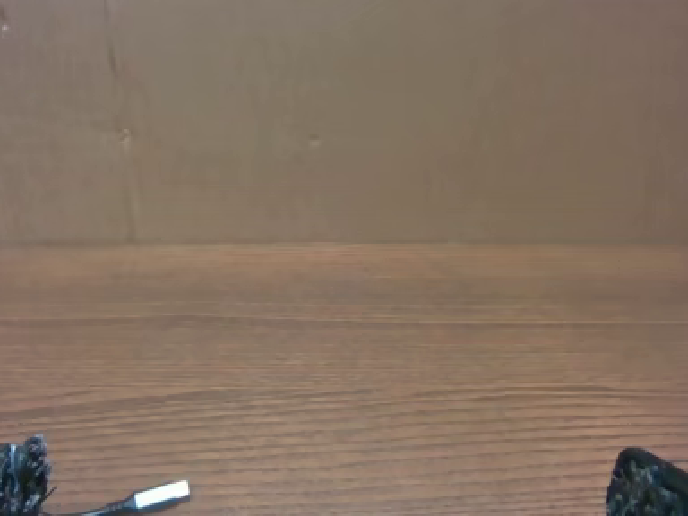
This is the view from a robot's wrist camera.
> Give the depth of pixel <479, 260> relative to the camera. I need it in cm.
~60.0 centimeters.
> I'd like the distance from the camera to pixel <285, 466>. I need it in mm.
~338 millimeters.
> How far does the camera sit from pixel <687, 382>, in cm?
~42.1 centimeters.
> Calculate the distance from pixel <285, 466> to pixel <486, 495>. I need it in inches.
~4.5 inches.
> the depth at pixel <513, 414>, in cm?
~38.5 centimeters.
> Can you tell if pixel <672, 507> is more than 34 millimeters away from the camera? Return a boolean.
True
